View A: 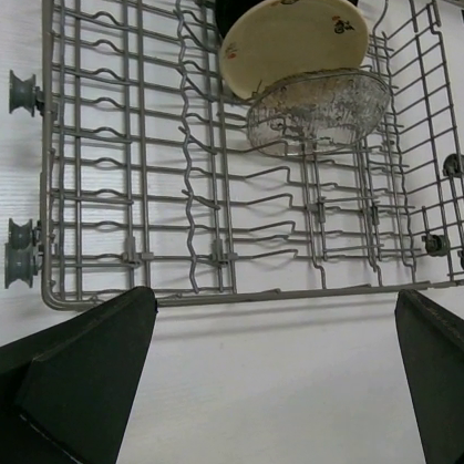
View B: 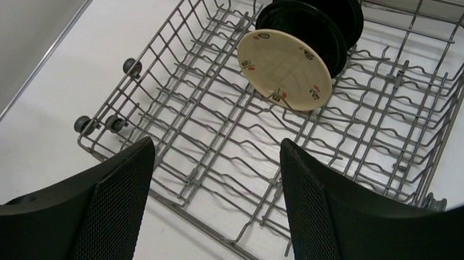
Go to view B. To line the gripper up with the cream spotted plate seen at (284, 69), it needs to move 8.6cm to the right.
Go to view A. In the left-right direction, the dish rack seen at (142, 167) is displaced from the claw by 13.5cm to the left.
